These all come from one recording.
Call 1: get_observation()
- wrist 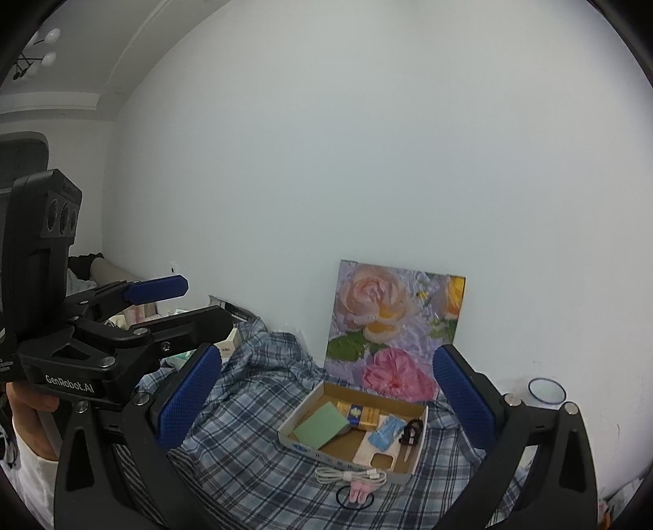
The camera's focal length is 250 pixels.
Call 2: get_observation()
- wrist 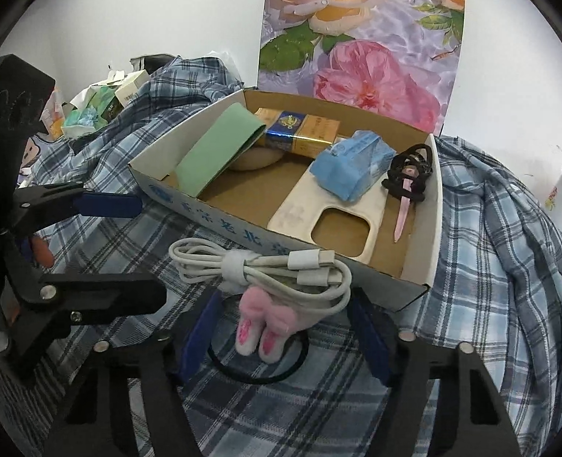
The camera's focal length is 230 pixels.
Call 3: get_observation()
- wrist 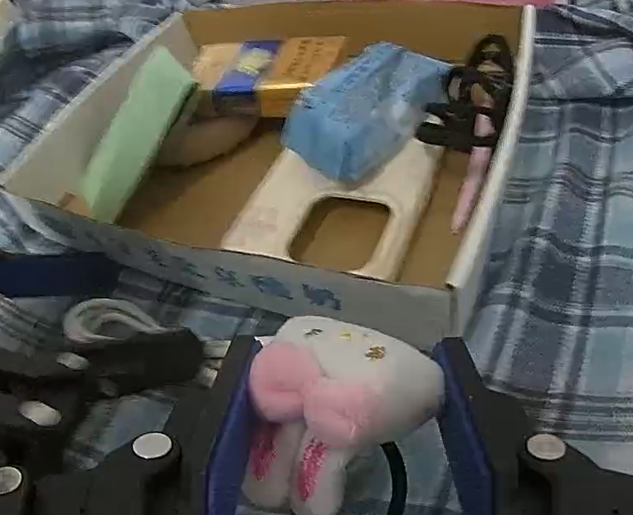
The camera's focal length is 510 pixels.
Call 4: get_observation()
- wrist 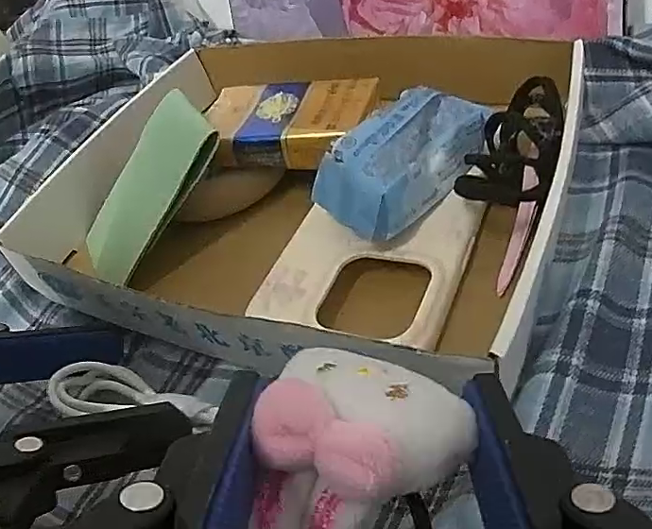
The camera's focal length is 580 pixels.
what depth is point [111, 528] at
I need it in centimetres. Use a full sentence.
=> The distance from the camera to point [111, 528] is 7.0 cm.
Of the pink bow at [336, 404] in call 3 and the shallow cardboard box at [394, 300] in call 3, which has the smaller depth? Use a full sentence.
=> Checking the pink bow at [336, 404] in call 3 against the shallow cardboard box at [394, 300] in call 3, the one with less depth is the pink bow.
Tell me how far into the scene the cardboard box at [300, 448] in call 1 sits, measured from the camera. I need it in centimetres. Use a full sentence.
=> The distance between the camera and the cardboard box at [300, 448] in call 1 comes out to 34.1 cm.
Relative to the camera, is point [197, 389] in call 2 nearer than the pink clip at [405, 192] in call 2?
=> Yes.
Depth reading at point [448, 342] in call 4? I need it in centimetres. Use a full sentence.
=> The distance between the camera and point [448, 342] in call 4 comes out to 18.7 cm.
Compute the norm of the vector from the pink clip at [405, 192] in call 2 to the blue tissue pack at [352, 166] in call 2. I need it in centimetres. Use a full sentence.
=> The distance of the pink clip at [405, 192] in call 2 from the blue tissue pack at [352, 166] in call 2 is about 5.2 cm.
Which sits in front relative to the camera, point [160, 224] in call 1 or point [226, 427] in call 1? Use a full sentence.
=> The nearer to the camera, of point [160, 224] in call 1 and point [226, 427] in call 1, is point [226, 427] in call 1.
